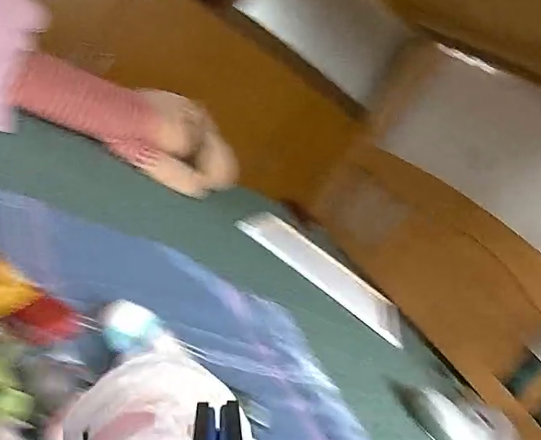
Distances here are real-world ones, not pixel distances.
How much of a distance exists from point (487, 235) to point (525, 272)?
0.607 feet

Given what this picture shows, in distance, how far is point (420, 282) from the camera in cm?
162.8

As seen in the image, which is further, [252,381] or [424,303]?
[424,303]

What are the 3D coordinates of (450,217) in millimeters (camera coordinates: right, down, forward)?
(614, -23, 1629)

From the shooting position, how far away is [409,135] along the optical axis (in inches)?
76.76

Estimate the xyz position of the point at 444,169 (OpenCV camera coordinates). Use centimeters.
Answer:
(64.7, -20.1, 178.3)

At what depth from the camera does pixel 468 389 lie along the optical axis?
1.36m

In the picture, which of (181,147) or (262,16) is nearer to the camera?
(181,147)

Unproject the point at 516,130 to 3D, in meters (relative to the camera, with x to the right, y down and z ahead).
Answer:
(0.880, -0.340, 1.624)

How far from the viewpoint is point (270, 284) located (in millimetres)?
1062

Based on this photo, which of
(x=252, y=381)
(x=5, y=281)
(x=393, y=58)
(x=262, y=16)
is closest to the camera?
(x=5, y=281)

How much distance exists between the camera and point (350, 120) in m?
2.03

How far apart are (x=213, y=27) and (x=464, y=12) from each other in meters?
0.84

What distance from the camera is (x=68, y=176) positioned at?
872mm

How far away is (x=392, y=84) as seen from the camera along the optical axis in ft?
6.60

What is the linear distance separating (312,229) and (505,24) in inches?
41.37

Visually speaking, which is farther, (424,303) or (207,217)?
(424,303)

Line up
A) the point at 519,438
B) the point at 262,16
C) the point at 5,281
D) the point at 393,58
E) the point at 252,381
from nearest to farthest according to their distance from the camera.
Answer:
1. the point at 5,281
2. the point at 252,381
3. the point at 519,438
4. the point at 262,16
5. the point at 393,58

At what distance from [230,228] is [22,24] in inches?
28.16

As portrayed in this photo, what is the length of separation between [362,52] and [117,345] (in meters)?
1.77

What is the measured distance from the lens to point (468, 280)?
1.50 m

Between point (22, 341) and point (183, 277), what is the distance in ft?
1.38

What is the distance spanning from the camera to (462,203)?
1617 mm
